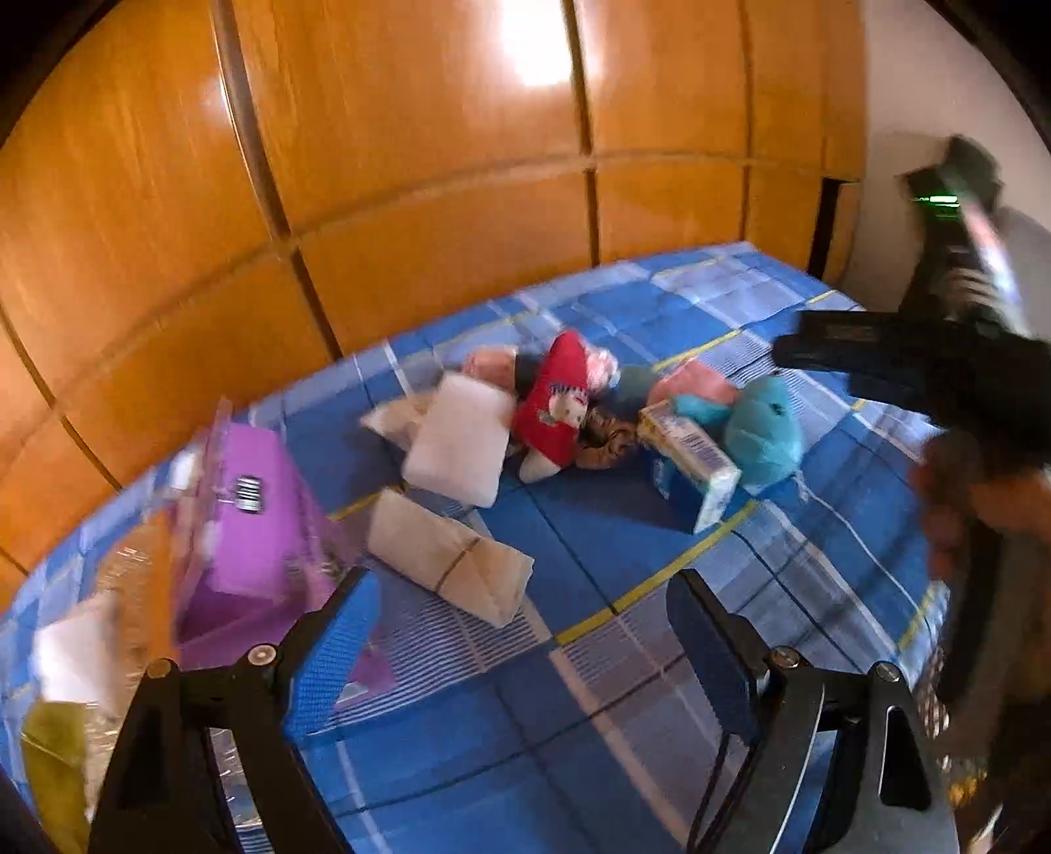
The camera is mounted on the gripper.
Question: Which is farther away in this picture, the blue plush at (766, 427) or the purple carton at (257, 526)?
Answer: The blue plush

Question: Would you mind estimating how wide the beige roll at (454, 559) is?
Answer: 45 mm

Question: How far into the scene is the beige roll at (454, 559), counting from the camera?
Answer: 228 mm

